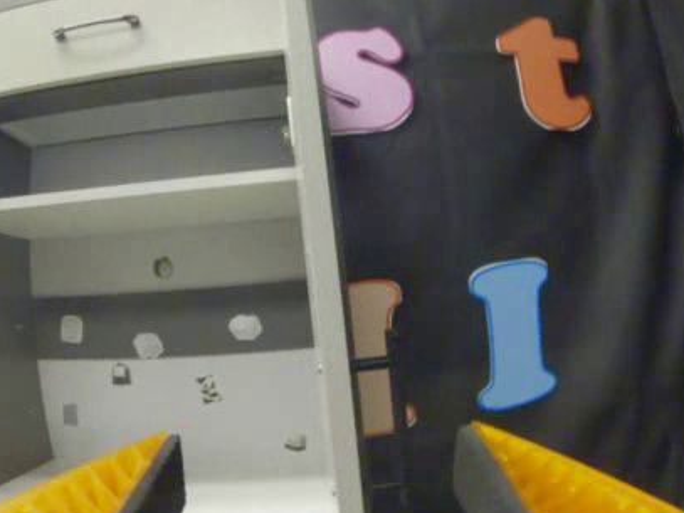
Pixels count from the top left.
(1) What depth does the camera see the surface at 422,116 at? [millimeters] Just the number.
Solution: 949
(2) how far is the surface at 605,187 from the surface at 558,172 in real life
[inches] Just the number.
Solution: 4.5
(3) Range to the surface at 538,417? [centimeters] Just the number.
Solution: 91.6
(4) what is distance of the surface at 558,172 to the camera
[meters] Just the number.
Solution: 0.986
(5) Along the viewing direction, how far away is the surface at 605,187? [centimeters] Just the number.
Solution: 99.5
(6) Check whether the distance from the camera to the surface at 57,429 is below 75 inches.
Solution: yep
